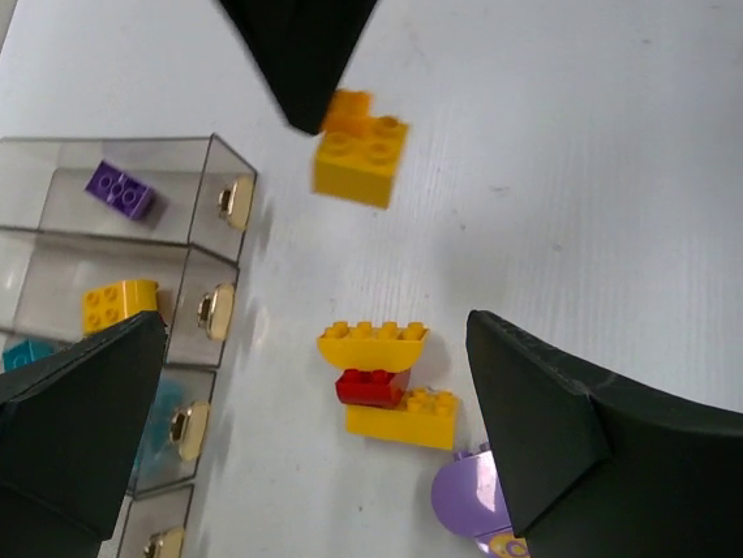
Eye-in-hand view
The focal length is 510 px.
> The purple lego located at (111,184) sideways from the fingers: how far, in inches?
left: 7.0 in
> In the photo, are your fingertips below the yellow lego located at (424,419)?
no
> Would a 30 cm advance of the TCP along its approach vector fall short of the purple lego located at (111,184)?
no
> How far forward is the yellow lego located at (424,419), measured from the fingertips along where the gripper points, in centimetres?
approx. 3.2 cm
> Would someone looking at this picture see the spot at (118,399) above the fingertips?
no
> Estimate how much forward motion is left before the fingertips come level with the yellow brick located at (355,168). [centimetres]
approx. 6.8 cm
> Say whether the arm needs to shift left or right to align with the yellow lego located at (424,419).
right
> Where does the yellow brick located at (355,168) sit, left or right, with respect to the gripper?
right
